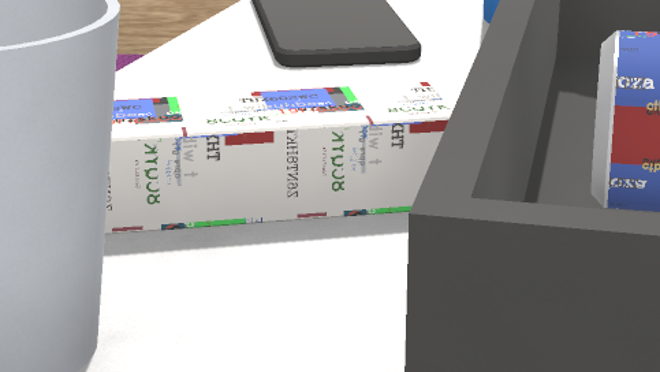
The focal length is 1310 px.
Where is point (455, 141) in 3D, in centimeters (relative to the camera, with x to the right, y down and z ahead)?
(2.8, -1.0, 29.3)

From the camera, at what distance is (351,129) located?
1.415ft

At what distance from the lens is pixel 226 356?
35.4 centimetres

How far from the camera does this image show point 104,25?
1.024ft

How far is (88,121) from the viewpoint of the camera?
0.32 m

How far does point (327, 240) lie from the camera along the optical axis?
1.396 feet

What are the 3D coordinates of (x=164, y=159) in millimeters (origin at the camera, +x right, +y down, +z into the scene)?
(-54, -9, 422)

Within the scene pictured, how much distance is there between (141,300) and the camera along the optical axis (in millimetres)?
385

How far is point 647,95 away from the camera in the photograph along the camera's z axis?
0.37 m

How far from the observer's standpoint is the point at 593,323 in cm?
25.4

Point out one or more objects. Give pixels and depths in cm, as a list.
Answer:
- phone (332, 23): 64.8 cm
